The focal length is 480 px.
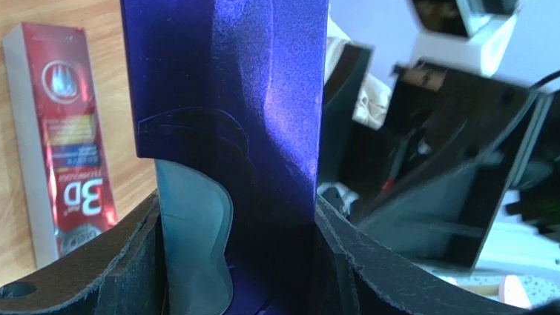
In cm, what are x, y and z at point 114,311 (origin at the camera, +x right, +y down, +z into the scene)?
(-2.5, 2.3, 7.1)

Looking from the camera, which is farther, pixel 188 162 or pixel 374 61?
pixel 374 61

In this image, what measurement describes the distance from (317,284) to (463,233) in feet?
0.533

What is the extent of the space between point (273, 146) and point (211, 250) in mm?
28

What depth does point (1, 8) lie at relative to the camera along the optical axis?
38.2cm

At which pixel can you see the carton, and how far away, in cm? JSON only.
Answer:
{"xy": [226, 34], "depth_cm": 8.7}

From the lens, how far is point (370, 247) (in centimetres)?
9.9

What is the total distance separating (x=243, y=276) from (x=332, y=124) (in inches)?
8.88

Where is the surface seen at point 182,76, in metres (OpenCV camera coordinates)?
(-0.018, -0.015, 0.088)

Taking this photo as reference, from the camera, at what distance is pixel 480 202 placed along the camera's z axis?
0.245m

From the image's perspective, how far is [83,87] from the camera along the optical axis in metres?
0.387

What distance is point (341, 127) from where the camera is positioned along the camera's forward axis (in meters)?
0.329

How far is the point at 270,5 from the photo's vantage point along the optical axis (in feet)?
0.286

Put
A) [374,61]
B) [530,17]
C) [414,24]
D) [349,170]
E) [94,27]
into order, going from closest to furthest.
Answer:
1. [349,170]
2. [94,27]
3. [530,17]
4. [414,24]
5. [374,61]

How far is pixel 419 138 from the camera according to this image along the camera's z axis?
0.946 ft

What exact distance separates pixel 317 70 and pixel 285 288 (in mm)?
53

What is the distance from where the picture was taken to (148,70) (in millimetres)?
86

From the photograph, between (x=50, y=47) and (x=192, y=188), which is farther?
(x=50, y=47)
